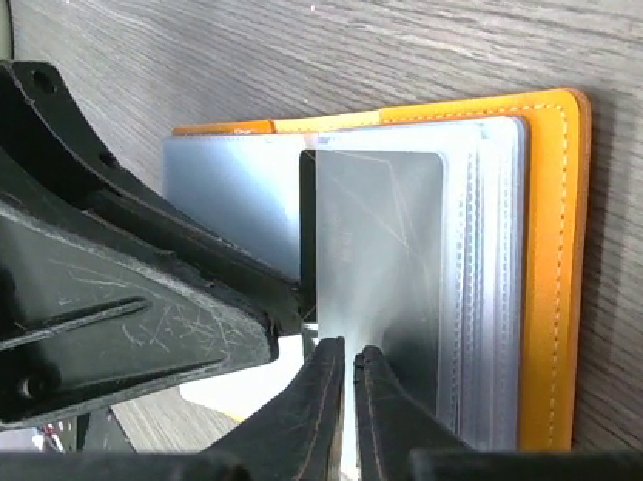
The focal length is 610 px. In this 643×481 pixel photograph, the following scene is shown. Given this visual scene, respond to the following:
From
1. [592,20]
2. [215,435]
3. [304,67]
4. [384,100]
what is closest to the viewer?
[592,20]

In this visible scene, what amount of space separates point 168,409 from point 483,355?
0.212 meters

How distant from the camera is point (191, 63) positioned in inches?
9.61

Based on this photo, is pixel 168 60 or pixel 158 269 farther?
pixel 168 60

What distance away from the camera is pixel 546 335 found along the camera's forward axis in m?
0.113

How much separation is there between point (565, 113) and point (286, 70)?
0.346 feet

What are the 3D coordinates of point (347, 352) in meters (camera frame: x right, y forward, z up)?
(0.007, 0.156, -0.029)

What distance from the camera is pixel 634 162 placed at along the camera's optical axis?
10.5cm

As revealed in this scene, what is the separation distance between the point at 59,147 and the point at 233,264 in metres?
0.063

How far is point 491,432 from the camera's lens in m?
0.122

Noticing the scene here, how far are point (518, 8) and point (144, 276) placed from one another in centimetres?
10.8

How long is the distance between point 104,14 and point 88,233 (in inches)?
7.89

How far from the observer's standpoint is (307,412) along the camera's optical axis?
98 millimetres

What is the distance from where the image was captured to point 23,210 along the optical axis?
0.154 metres

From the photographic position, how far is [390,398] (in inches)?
4.14

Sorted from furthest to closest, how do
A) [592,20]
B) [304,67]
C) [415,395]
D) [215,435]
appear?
1. [215,435]
2. [304,67]
3. [415,395]
4. [592,20]

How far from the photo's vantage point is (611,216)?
10.9 cm

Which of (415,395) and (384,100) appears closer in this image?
(415,395)

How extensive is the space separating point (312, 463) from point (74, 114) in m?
0.159

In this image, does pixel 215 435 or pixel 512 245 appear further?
pixel 215 435

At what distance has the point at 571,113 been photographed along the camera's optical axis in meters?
0.106

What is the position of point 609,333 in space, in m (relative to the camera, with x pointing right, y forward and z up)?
(0.055, 0.110, -0.018)

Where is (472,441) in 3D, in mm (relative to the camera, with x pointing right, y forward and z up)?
(33, 126, -44)
